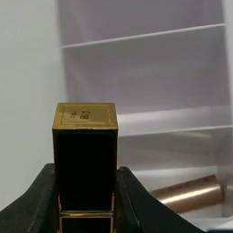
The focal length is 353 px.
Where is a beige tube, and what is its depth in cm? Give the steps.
Location: (188, 195)
Endpoints: (186, 182), (193, 209)
Size in the image = sqrt((193 - 186)^2 + (209 - 182)^2) = 28 px
Physical size ≈ 1.9 cm
Distance = focal length * physical size / size in the image = 353 * 1.9 / 28 = 24.0 cm
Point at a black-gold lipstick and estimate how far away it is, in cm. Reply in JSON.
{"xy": [86, 164], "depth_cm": 12.4}
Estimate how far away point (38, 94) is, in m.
0.333
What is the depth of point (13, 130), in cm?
32.5
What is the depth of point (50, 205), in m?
0.102
